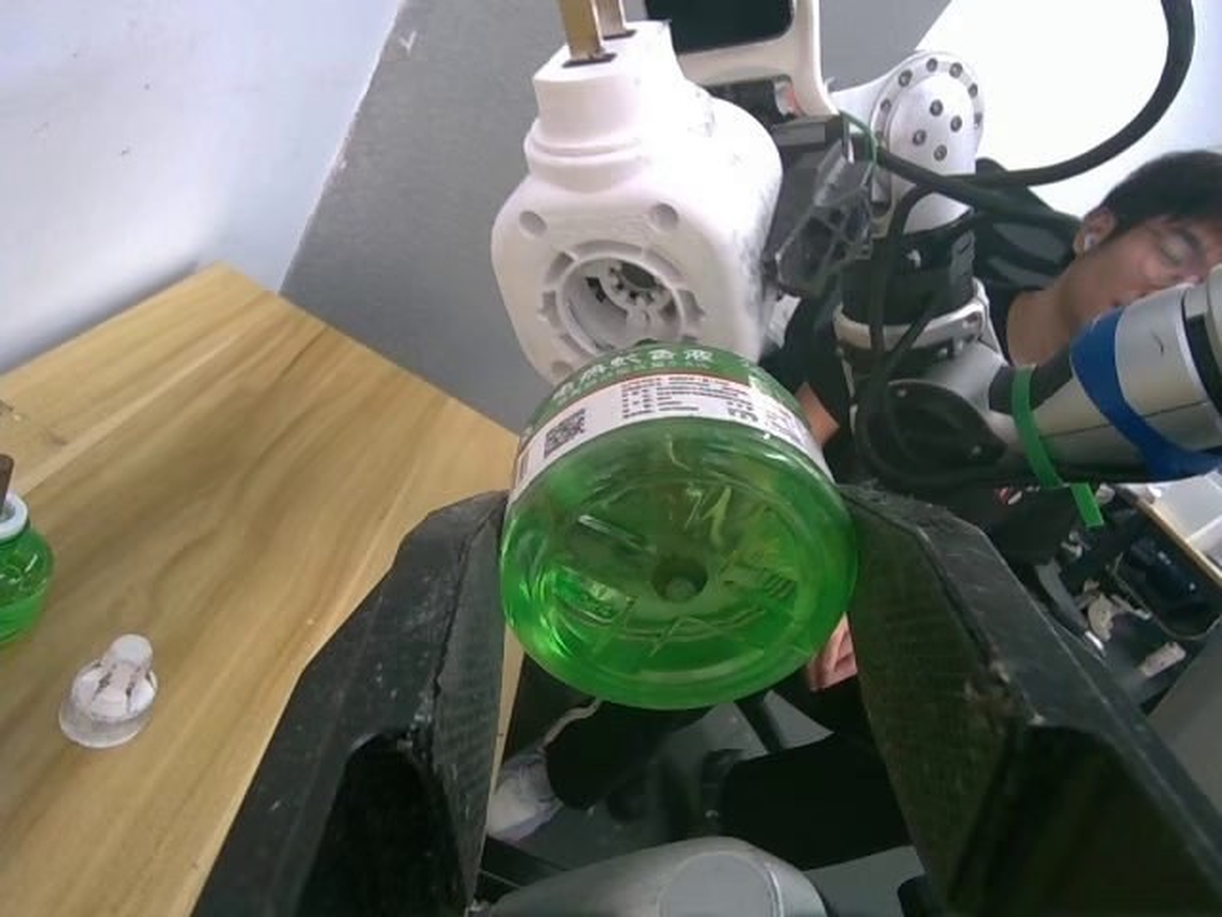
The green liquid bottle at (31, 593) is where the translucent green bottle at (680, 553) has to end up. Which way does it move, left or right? left
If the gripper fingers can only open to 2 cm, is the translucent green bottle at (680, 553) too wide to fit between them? yes
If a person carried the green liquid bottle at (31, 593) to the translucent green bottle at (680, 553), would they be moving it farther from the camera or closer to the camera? closer
